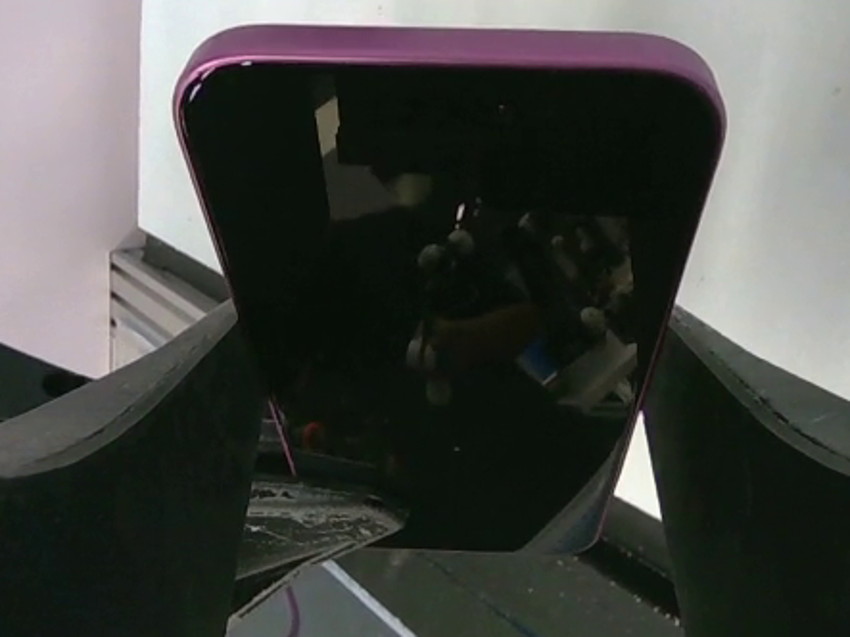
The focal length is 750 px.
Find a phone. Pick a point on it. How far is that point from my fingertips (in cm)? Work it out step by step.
Where the fingertips would meet: at (455, 311), depth ≈ 14.9 cm
Phone: at (455, 212), depth ≈ 10.9 cm
Forward = object depth − fingertip depth = 10.9 − 14.9 = -4.0 cm
Right of the fingertips ≈ 0.0 cm
Down from the fingertips ≈ -1.9 cm
Straight-line distance = √(forward² + right² + down²) = √((-4.0)² + 0.0² + (-1.9)²) = 4.4 cm
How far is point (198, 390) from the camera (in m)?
0.103
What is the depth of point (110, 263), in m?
0.745
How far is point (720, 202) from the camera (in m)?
0.308
